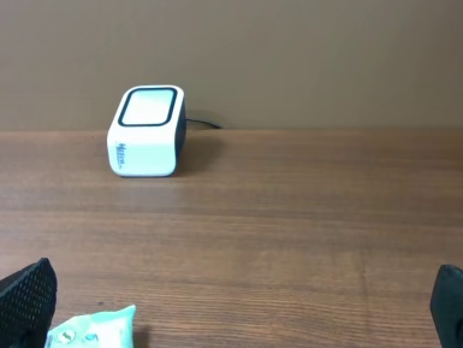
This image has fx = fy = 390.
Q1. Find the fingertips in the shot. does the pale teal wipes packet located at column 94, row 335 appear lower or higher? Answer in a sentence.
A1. The pale teal wipes packet located at column 94, row 335 is lower in the shot.

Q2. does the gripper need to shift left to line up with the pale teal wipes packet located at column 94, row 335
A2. yes

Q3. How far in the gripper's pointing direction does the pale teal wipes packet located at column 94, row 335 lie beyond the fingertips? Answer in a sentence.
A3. I'd say 12 centimetres.

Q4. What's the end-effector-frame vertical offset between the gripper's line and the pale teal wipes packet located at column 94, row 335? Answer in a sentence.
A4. Jog 16 centimetres down.

